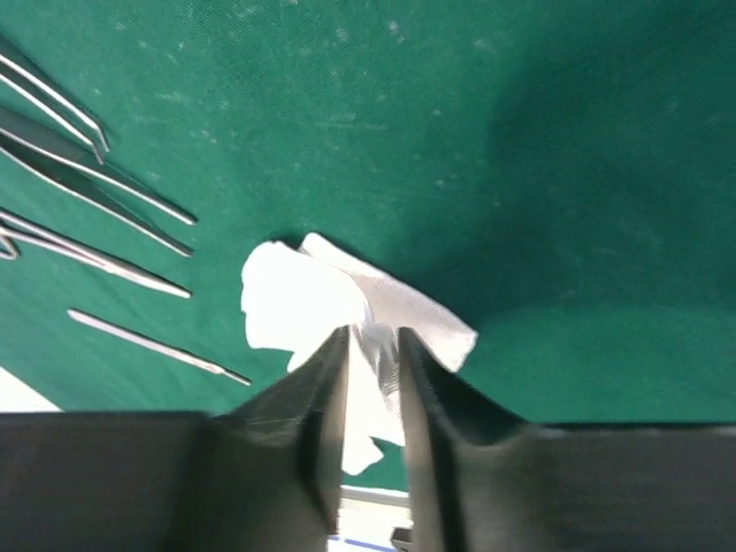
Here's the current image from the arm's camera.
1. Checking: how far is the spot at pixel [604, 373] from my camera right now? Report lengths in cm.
It's roughly 15 cm from the lens.
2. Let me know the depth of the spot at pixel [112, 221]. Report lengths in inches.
I'd say 7 in.
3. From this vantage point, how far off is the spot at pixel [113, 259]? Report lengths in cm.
Roughly 21 cm from the viewpoint.
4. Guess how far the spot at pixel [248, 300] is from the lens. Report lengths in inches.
Looks like 7 in.
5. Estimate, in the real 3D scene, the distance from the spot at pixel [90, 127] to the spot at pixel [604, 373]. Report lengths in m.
The distance is about 0.19 m.
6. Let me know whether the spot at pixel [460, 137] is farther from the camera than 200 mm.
No.
